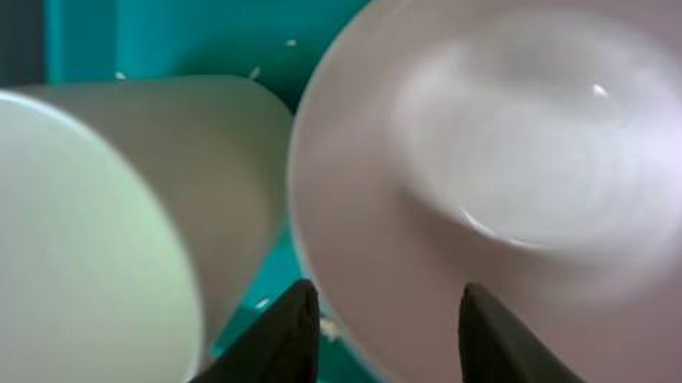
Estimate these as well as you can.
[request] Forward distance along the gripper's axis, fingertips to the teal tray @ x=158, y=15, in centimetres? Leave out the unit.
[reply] 9.2
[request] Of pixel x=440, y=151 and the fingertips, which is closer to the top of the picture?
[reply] pixel x=440, y=151
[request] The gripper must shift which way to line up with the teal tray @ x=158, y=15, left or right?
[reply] left
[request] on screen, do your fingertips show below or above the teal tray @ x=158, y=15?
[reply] below
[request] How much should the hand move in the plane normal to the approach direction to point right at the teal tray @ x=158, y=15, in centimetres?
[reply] left by 8.0, then up by 4.2
